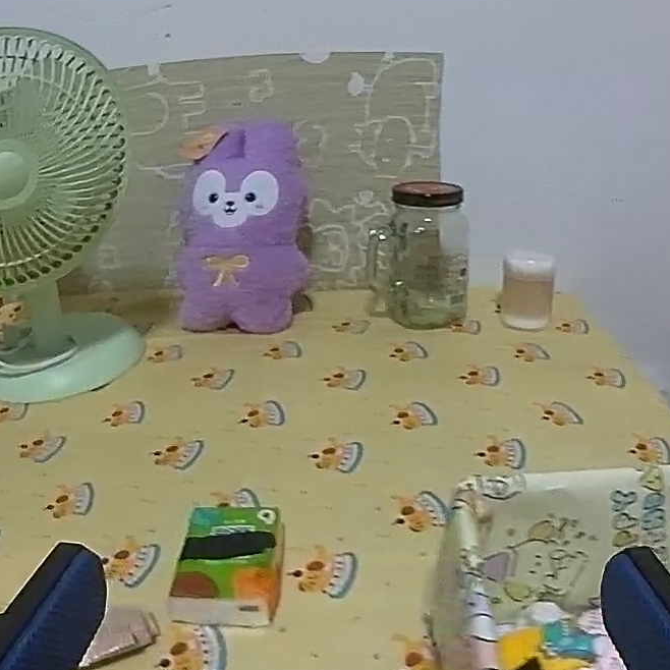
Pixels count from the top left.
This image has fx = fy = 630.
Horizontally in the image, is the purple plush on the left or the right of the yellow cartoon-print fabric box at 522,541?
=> left
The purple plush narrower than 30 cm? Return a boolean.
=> true
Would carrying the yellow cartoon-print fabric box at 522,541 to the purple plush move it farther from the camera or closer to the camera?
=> farther
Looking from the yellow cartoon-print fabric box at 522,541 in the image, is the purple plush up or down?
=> up
